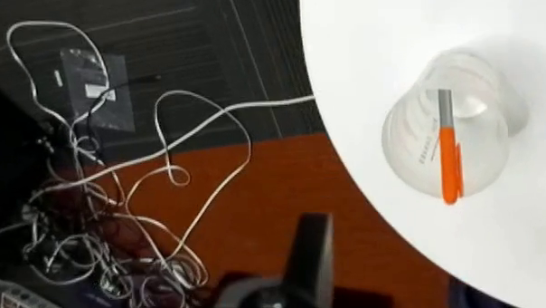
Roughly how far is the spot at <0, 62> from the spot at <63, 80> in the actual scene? It comes to 6.3 in.
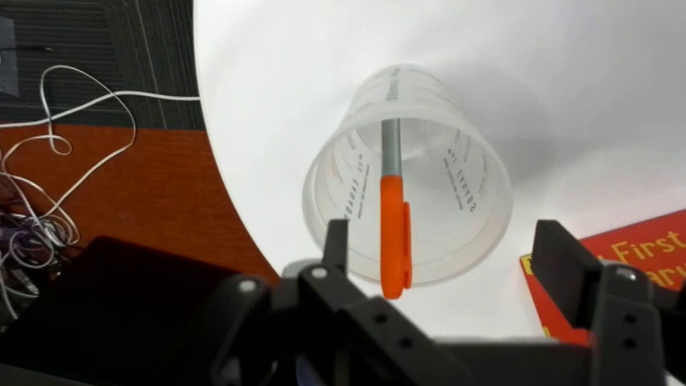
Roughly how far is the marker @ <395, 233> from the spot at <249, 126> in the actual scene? It comes to 5.8 in.
